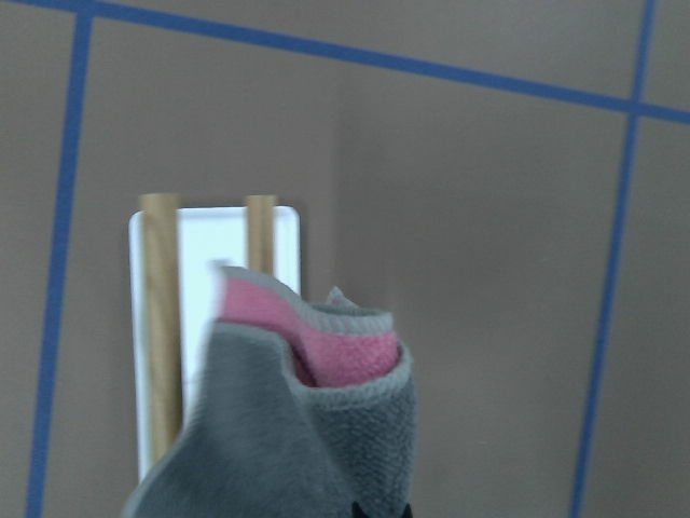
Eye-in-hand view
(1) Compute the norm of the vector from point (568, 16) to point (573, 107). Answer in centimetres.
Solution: around 7.2cm
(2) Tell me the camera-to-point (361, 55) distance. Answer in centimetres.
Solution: around 36.6cm
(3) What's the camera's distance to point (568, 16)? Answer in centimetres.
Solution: around 40.2cm
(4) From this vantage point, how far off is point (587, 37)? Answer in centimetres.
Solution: around 40.6cm
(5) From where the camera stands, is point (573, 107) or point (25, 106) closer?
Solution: point (25, 106)
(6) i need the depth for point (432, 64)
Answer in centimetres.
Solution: around 37.7cm
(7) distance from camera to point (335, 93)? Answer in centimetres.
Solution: around 36.4cm
